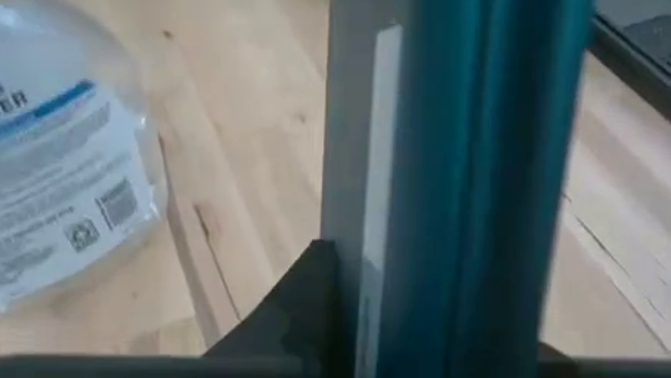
### Can you estimate how far point (587, 127) is from point (172, 267)? Give it in m.
0.301 m

### Tell me the distance between point (152, 46) and point (275, 112). Give it in m.
0.114 m

### At what distance from the camera does point (587, 127) appear? Give it in m.
0.356 m

